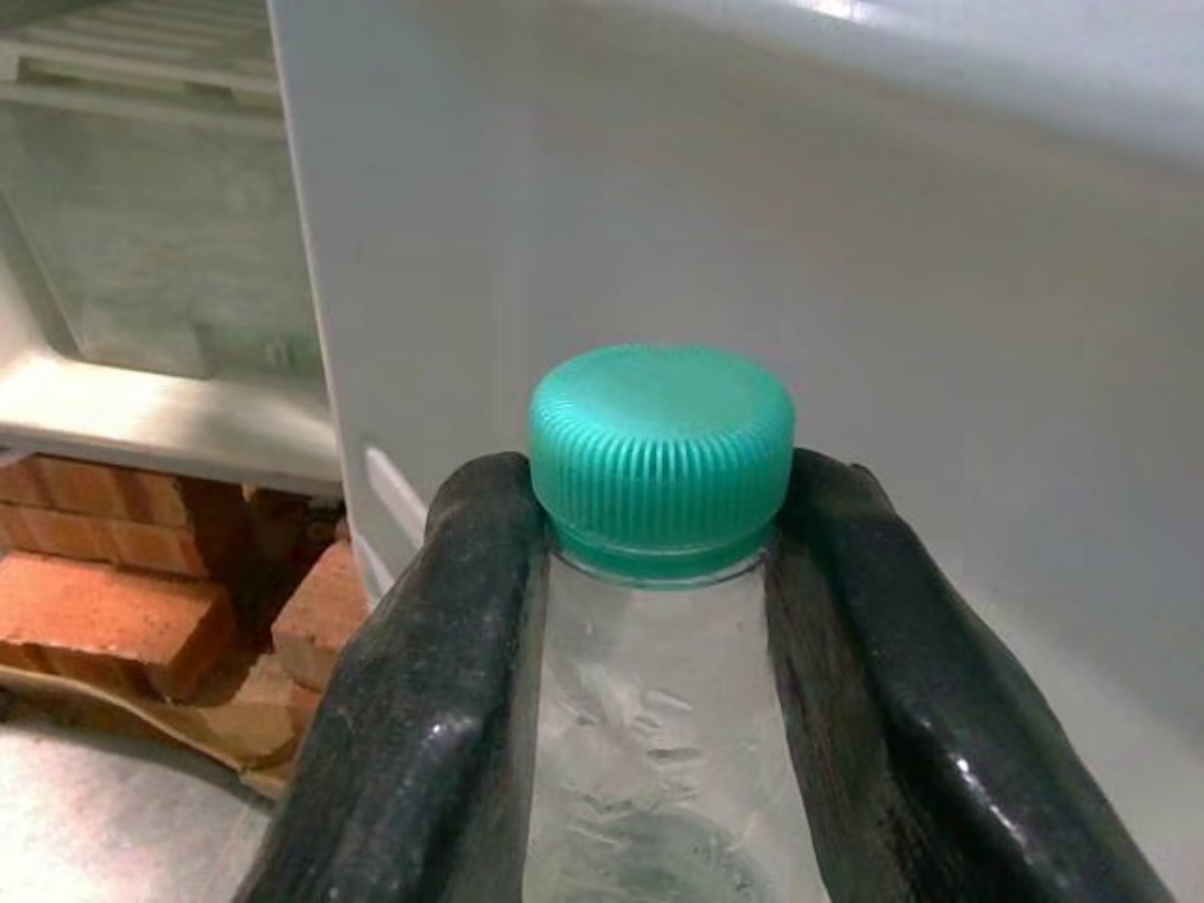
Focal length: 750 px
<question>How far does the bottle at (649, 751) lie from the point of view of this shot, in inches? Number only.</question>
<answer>4.1</answer>
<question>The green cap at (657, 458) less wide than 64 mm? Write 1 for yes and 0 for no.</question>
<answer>1</answer>
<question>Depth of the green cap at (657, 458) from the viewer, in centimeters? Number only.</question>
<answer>7.3</answer>
